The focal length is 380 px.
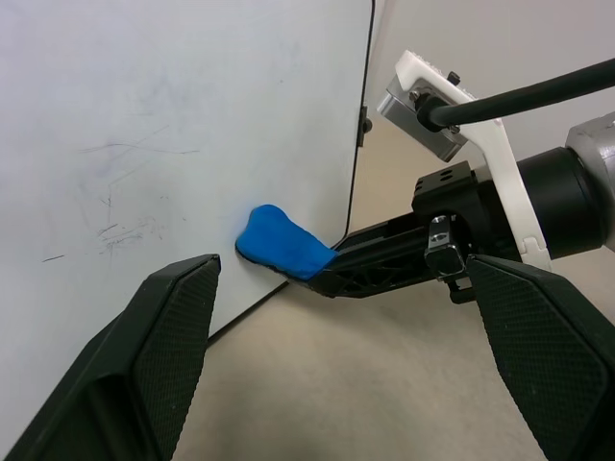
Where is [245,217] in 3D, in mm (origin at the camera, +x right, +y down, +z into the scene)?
(-31, -7, 187)

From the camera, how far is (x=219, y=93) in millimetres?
148

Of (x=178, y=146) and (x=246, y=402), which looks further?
(x=246, y=402)

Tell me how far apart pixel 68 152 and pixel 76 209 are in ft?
0.058

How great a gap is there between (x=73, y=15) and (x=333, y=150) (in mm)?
163

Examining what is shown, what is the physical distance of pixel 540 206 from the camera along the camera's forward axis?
150mm

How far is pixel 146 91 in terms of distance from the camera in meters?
0.122

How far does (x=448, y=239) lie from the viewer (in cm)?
15.2

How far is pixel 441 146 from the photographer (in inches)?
6.15

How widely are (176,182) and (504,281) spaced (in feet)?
0.375

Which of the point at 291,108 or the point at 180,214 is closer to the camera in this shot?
the point at 180,214

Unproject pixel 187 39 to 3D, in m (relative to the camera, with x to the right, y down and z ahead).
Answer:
(-0.041, -0.066, 0.129)

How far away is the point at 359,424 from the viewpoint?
0.593ft

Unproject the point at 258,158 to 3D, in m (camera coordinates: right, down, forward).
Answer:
(-0.024, -0.035, 0.181)

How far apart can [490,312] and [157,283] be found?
0.255ft

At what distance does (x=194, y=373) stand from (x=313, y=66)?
16.4 centimetres

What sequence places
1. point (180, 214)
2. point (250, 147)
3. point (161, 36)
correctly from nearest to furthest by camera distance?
point (161, 36), point (180, 214), point (250, 147)

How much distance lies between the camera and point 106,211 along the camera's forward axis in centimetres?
12.2

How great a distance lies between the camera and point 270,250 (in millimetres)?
201

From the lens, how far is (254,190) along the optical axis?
186 millimetres

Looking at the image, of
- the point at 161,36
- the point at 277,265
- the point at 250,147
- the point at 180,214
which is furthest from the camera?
the point at 277,265

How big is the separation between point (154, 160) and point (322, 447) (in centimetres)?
14.1
